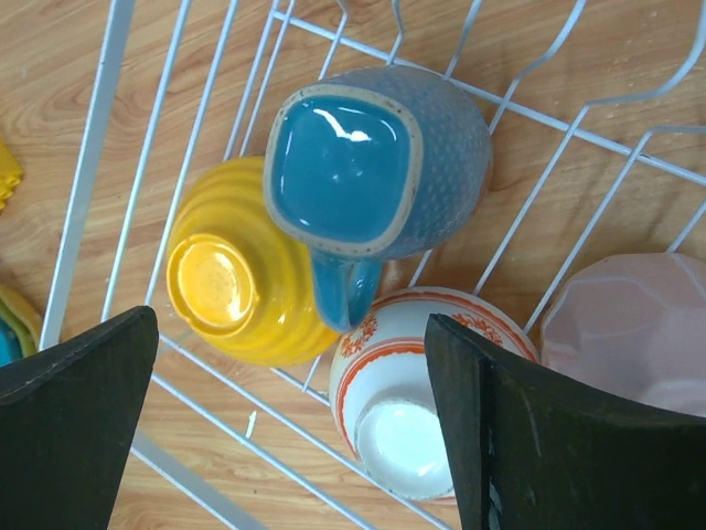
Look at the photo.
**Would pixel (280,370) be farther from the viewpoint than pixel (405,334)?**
yes

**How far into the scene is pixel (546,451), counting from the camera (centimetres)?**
7.6 centimeters

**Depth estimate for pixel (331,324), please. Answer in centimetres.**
20.3 centimeters

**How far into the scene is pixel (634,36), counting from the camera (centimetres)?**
22.5 centimeters

